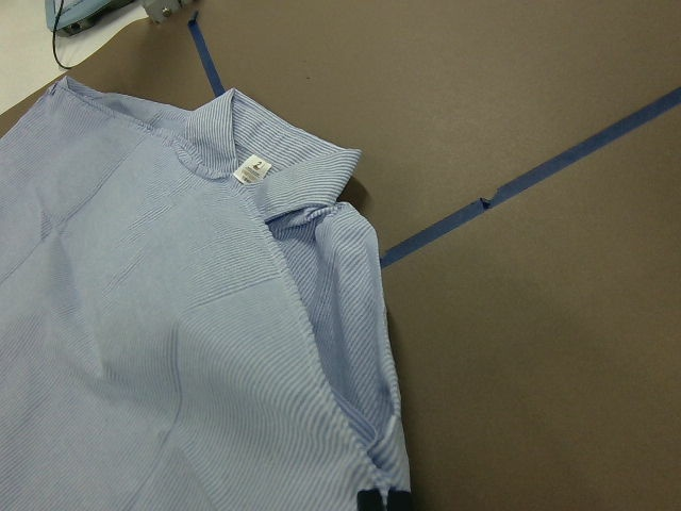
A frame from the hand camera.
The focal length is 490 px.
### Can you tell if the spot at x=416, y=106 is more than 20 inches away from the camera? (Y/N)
N

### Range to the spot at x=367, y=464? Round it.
21 centimeters

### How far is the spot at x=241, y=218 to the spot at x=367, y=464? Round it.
18 centimeters

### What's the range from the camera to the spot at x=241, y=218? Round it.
33 centimeters

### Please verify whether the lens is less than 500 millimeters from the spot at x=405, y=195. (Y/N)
Y

